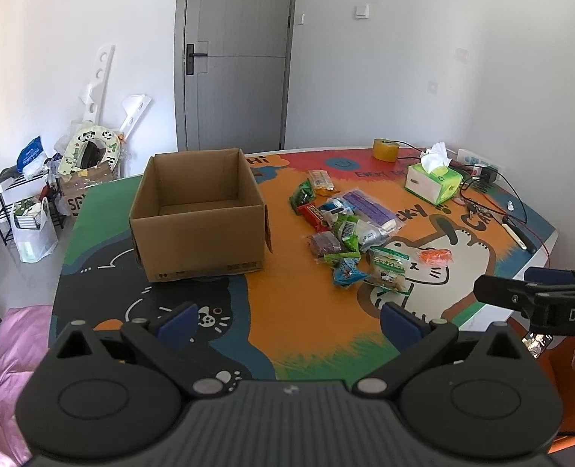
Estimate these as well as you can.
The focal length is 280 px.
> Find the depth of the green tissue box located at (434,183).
21.3 inches
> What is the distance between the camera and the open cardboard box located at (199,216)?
11.2 inches
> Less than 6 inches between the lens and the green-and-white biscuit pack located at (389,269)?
nope
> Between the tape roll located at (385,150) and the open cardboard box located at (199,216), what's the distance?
25.5 inches
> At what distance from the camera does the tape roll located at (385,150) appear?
29.8 inches
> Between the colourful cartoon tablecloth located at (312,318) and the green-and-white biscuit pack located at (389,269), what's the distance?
4.9 inches
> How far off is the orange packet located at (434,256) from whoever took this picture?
15.0 inches
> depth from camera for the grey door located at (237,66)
69.3 inches
